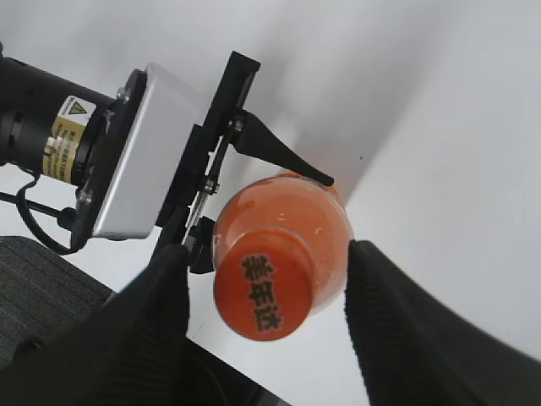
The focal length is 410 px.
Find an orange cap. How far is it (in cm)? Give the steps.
Pixel: (264, 283)
Edge pixels: (264, 231), (264, 340)
Apparent span = 340 - 231 = 109 px
Physical span ~ 3.2 cm
Distance from the camera = focal length * physical span / apparent span = 410 * 3.2 / 109 = 12.0 cm
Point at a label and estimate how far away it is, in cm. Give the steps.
Pixel: (76, 112)
Edge pixels: (53, 177), (80, 98)
Apparent span = sqrt((80 - 53)**2 + (177 - 98)**2) = 83 px
Physical span ~ 4.7 cm
Distance from the camera = focal length * physical span / apparent span = 410 * 4.7 / 83 = 23.2 cm
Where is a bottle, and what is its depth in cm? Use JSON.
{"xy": [281, 240], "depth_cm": 12.5}
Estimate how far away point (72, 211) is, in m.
0.285
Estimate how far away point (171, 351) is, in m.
0.102
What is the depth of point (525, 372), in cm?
6.2
